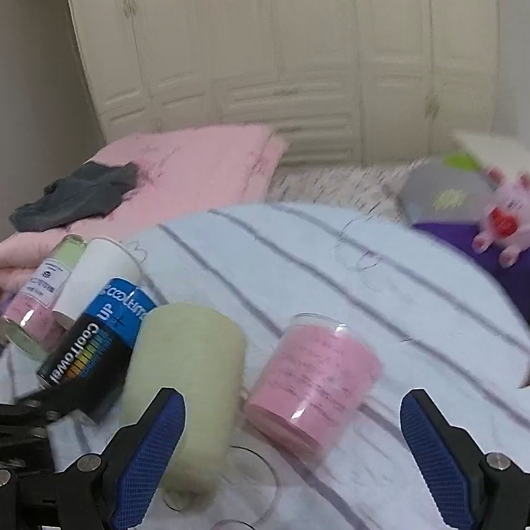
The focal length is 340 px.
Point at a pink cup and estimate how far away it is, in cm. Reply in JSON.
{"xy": [314, 380], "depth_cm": 18.1}
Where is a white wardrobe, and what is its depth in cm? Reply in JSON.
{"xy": [287, 38], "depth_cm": 134.9}
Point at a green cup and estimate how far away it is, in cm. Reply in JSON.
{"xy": [187, 380], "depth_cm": 17.8}
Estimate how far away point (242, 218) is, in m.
0.408
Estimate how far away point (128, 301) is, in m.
0.243
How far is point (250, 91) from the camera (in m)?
1.580
